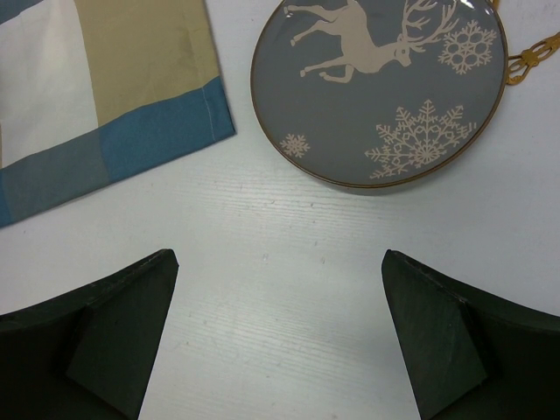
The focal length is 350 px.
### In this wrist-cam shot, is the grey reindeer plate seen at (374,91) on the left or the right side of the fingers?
Right.

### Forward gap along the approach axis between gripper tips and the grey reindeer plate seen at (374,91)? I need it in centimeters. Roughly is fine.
20 cm.

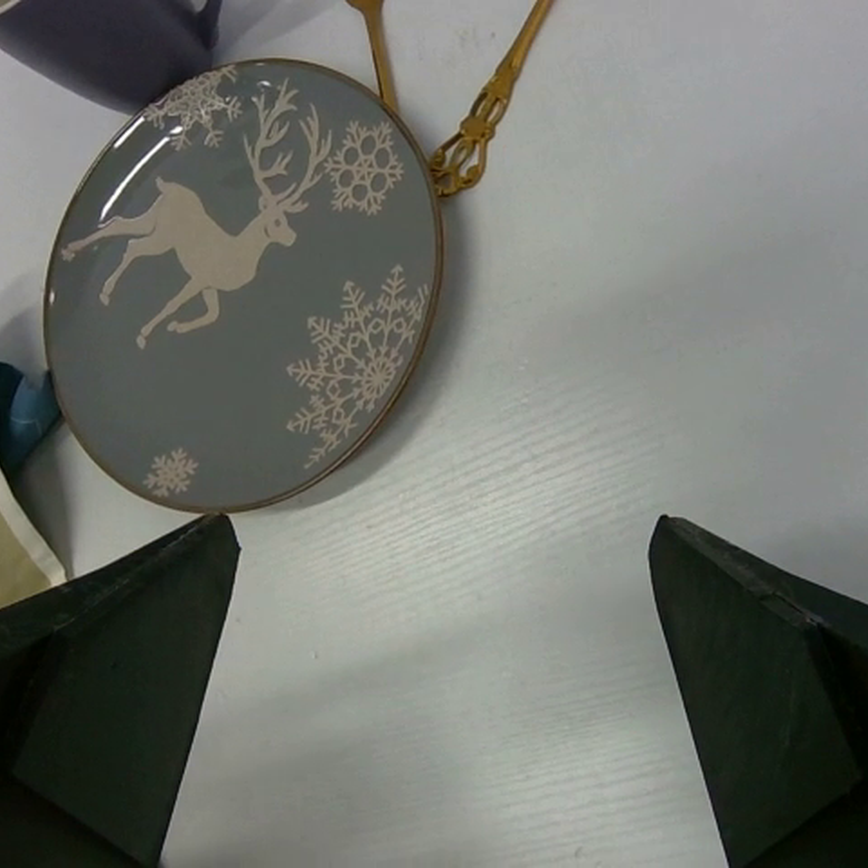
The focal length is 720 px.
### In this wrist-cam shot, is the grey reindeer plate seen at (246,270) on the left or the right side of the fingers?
Left.

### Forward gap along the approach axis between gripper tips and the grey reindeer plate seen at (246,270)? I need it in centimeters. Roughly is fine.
20 cm.

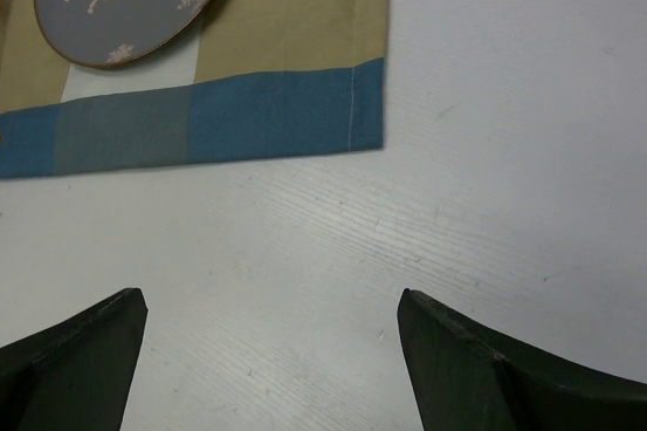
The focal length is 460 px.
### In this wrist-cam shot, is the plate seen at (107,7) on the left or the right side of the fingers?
Left.

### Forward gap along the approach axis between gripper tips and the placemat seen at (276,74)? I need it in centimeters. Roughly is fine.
23 cm.

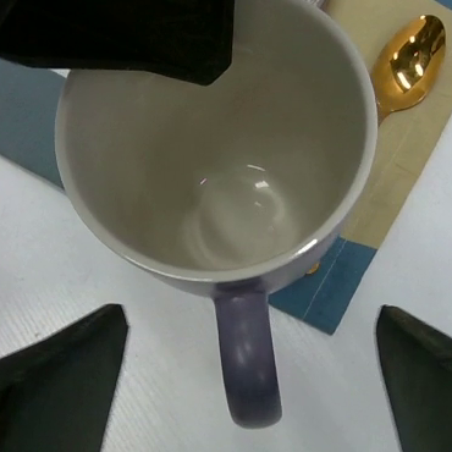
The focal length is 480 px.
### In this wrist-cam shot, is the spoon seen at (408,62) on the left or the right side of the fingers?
Right.

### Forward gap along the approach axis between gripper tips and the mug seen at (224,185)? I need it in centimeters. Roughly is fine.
7 cm.

